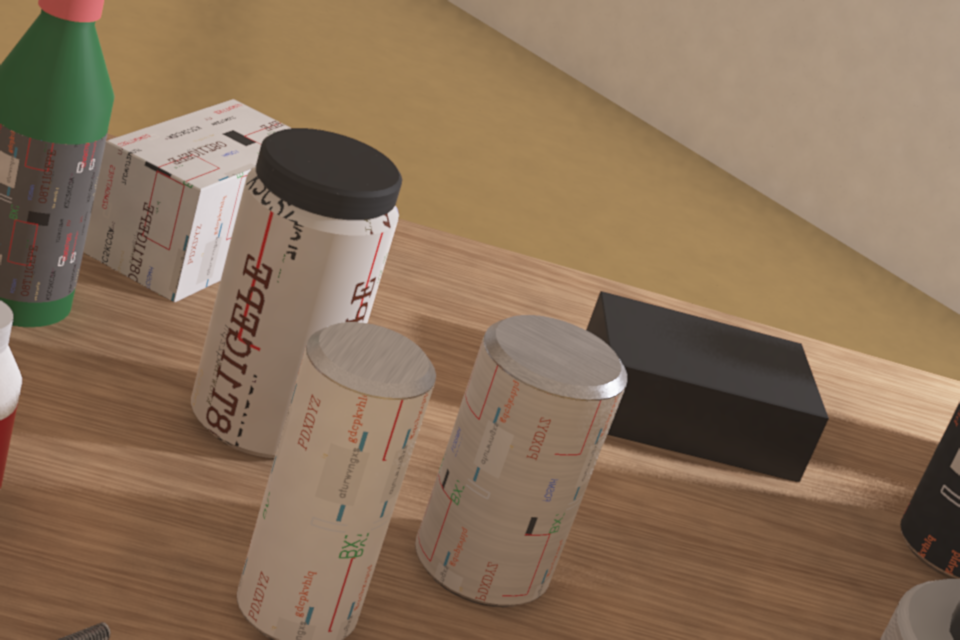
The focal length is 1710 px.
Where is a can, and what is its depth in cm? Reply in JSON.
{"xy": [519, 459], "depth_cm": 73.8}
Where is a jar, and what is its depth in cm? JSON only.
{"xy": [292, 275], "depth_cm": 77.9}
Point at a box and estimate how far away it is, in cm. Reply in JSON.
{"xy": [711, 388], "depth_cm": 93.4}
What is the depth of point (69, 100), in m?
0.816
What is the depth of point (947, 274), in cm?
343.3
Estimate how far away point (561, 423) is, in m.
0.729
